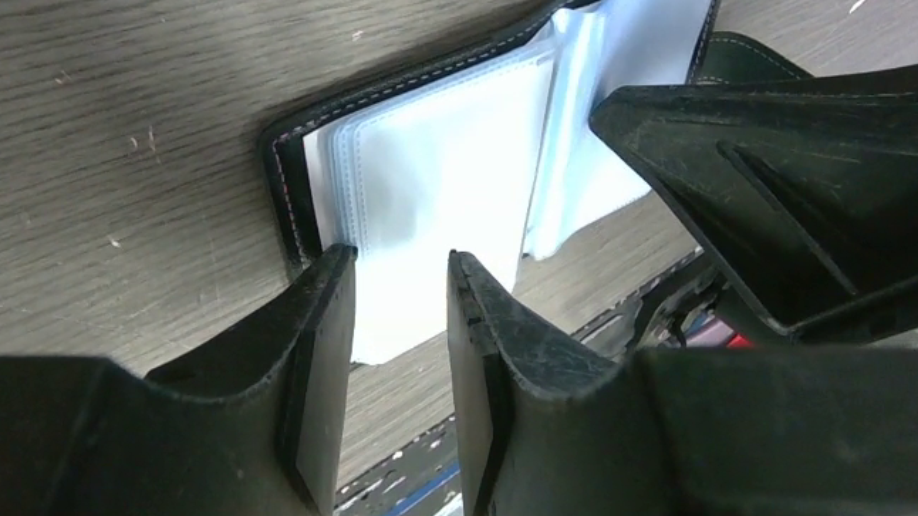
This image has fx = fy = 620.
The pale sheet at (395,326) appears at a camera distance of seven inches.
